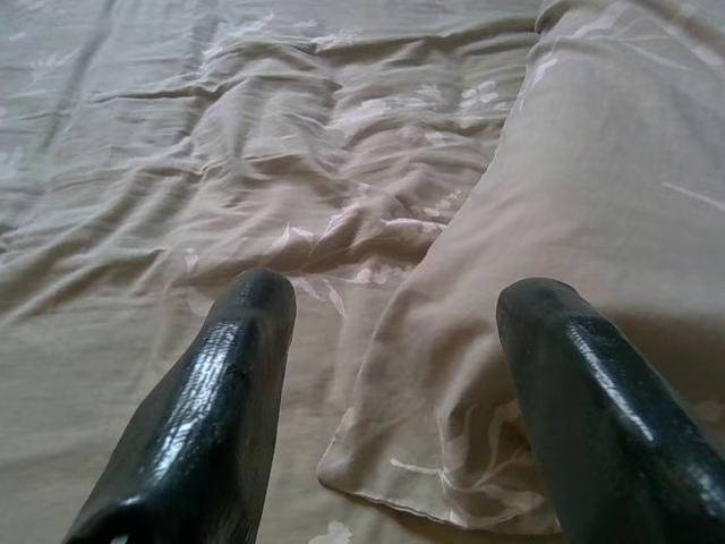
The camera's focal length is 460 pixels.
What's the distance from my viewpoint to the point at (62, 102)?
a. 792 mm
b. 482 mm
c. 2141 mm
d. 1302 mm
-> b.
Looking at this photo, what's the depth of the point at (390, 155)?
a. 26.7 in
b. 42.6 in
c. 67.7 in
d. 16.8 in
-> d.
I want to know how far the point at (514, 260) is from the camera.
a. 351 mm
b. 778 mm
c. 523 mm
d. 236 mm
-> d.
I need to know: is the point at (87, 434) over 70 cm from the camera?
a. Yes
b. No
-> b.
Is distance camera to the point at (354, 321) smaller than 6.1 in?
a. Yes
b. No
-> b.
